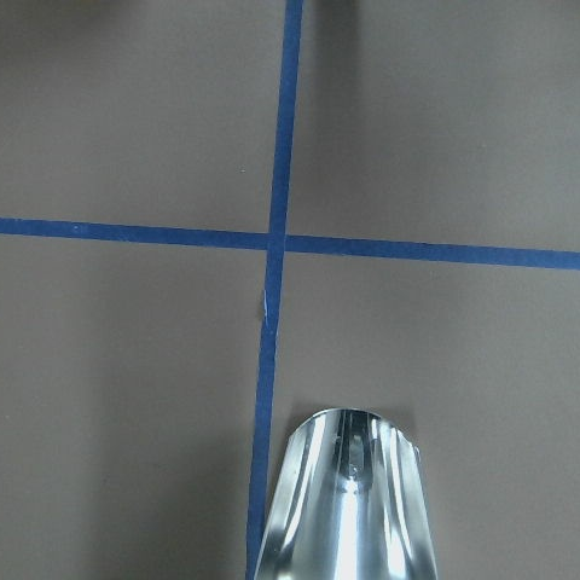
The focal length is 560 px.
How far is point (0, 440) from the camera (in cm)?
34.9
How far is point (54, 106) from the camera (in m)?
0.350
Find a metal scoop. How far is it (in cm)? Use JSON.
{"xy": [347, 518], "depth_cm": 30.9}
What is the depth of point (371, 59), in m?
0.334
